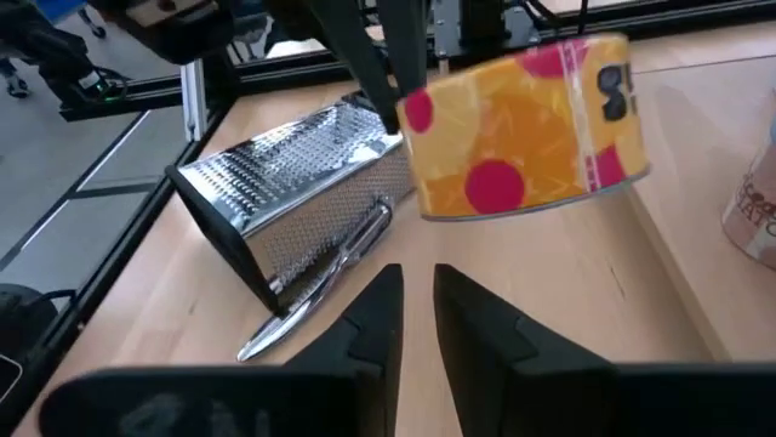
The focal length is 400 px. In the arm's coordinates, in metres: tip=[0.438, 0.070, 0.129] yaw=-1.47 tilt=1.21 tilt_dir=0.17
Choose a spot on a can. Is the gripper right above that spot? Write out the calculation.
Can: at (526, 128)
Spot straight below the gripper: below the image
Gap right in the image ≈ 0.028 m
Gap up in the image ≈ 0.007 m
Image right, in the arm's axes = (cos(yaw), sin(yaw)) = (cos(-1.47), sin(-1.47)) = (0.101, -0.995)
Image up, in the arm's axes = (-sin(yaw), cos(yaw)) = (0.995, 0.101)
Move = gap right * image right + gap up * image up = 0.028 * (0.101, -0.995) + 0.007 * (0.995, 0.101) = (0.010, -0.027) m
New position = tip + move = (0.438, 0.070) + (0.010, -0.027) = (0.448, 0.043) m
Length of the move = sqrt(0.010^2 + (-0.027)^2) = 0.029 m
Lined up (within 0.02 m)? 0.029 >= 0.02, so no
